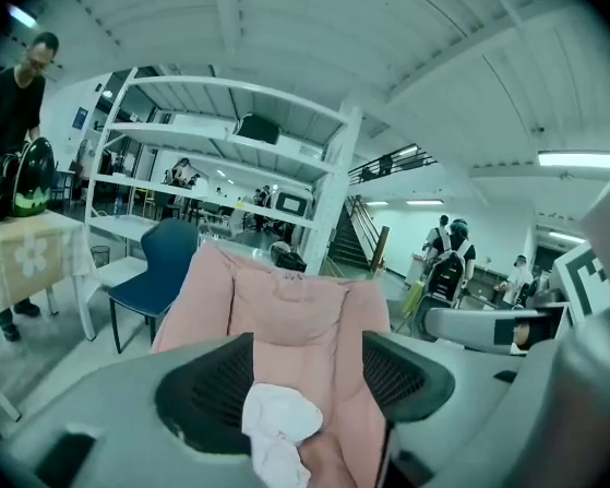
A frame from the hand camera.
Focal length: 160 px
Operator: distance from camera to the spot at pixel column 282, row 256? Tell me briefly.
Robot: The z-distance from the camera to the spot at pixel column 282, row 256 is 48.3 in.
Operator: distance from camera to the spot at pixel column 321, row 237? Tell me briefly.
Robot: The z-distance from the camera to the spot at pixel column 321, row 237 is 58.7 in.
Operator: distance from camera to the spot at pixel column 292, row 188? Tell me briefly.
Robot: The z-distance from the camera to the spot at pixel column 292, row 188 is 49.4 in.
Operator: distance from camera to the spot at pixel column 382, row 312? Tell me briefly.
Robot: The z-distance from the camera to the spot at pixel column 382, row 312 is 18.9 in.
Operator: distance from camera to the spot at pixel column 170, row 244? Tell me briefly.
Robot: The z-distance from the camera to the spot at pixel column 170, row 244 is 34.3 in.
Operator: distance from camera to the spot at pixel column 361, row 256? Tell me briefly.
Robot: The z-distance from the camera to the spot at pixel column 361, row 256 is 166.1 in.
